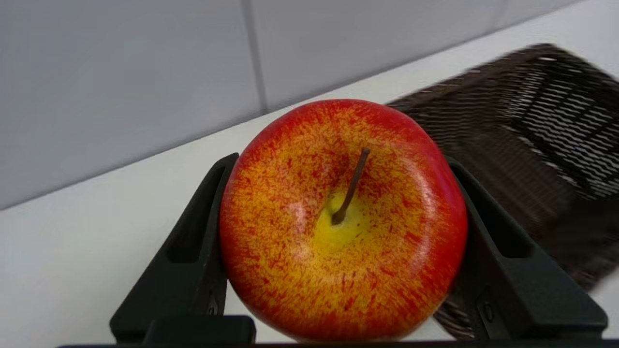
<question>900 mm: is the basket @ 532,121 farther than that from the camera? Write 1 for yes and 0 for no.</question>
<answer>0</answer>
<question>48 mm: is the apple @ 339,232 farther than that from the camera? Write 1 for yes and 0 for no.</question>
<answer>1</answer>
<question>700 mm: is point 281,35 farther than that from the camera? Write 1 for yes and 0 for no.</question>
<answer>0</answer>
<question>600 mm: is point 400,28 farther than that from the camera? Write 1 for yes and 0 for no.</question>
<answer>0</answer>
<question>200 mm: is point 278,98 farther than that from the camera? Write 1 for yes and 0 for no.</question>
<answer>1</answer>
